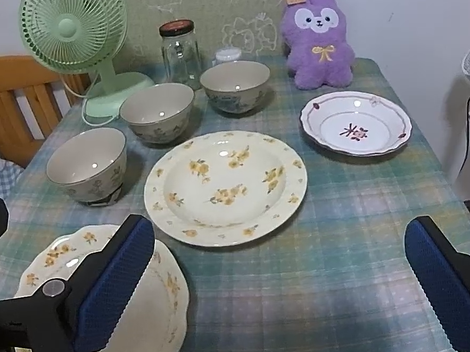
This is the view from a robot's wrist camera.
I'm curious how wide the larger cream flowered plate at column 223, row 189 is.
Approximately 20.4 cm
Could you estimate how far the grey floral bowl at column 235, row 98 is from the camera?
Approximately 52.9 cm
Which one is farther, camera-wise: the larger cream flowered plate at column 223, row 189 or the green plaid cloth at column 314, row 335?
The larger cream flowered plate
